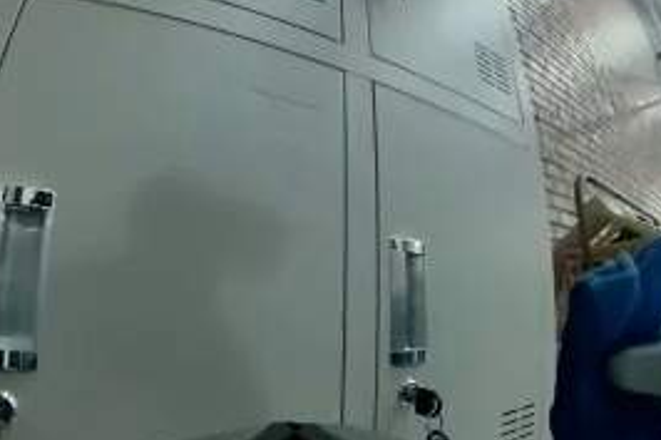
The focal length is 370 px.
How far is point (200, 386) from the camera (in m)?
0.226
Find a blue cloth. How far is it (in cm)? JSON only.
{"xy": [607, 433], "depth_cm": 17.0}
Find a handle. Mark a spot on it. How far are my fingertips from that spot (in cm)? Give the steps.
Where the fingertips would meet: pixel (323, 419), depth ≈ 11.0 cm
Handle: pixel (408, 252), depth ≈ 31.7 cm
Ahead = object depth − fingertip depth = 31.7 − 11.0 = 20.7 cm
Right of the fingertips ≈ 8.9 cm
Down from the fingertips ≈ -4.9 cm
Straight-line distance = √(ahead² + right² + down²) = √(20.7² + 8.9² + (-4.9)²) = 23.1 cm
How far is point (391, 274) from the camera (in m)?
0.306
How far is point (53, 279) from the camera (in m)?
0.197
